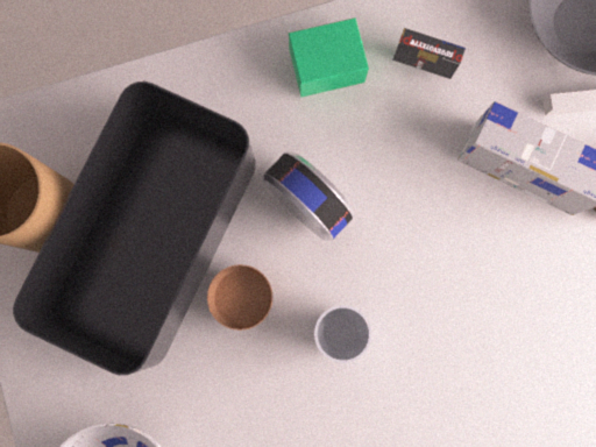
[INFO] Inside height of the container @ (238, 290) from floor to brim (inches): 0.9 inches
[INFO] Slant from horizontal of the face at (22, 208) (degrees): 0 degrees
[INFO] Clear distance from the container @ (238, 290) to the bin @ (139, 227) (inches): 0.5 inches
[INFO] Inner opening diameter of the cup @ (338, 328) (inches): 1.8 inches
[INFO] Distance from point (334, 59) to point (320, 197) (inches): 5.6 inches
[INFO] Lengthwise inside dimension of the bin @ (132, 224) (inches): 8.9 inches
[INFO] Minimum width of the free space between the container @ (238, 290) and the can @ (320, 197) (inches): 2.3 inches
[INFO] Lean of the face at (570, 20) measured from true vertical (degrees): 90 degrees
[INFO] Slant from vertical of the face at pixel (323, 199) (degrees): 69 degrees
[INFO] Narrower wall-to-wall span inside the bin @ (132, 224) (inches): 4.5 inches
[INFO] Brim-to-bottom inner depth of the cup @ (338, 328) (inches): 1.7 inches
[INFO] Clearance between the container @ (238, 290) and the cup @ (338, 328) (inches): 1.7 inches
